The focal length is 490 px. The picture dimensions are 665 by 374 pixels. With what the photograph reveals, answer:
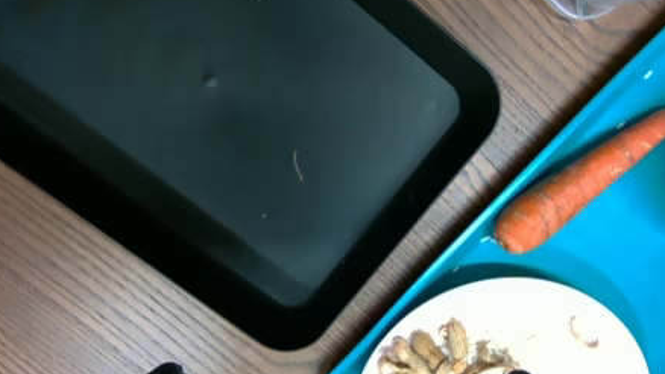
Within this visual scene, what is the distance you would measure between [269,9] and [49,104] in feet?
0.45

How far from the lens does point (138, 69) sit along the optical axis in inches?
11.11

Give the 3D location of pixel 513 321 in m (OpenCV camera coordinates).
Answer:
(0.110, 0.082, 0.292)

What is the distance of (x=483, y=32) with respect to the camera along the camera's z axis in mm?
281

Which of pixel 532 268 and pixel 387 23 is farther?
pixel 532 268

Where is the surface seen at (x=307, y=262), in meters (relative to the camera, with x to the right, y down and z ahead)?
(-0.015, 0.046, 0.298)

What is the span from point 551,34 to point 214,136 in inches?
7.91

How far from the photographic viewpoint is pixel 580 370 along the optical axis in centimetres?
29.9

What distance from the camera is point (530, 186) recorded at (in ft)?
0.93

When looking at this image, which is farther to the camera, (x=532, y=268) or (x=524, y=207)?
(x=532, y=268)

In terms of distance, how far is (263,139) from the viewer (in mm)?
287

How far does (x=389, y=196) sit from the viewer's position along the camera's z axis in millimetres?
292

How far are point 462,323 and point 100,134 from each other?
0.784 feet

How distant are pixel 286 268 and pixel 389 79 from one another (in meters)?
0.13

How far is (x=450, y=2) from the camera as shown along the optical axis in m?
0.28

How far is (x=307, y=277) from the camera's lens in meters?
0.30

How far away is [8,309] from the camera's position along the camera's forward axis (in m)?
0.30

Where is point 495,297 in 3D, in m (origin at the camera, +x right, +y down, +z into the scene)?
(0.098, 0.066, 0.290)

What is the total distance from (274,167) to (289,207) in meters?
0.03

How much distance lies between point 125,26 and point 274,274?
0.16 meters

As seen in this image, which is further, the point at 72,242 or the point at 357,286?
the point at 72,242
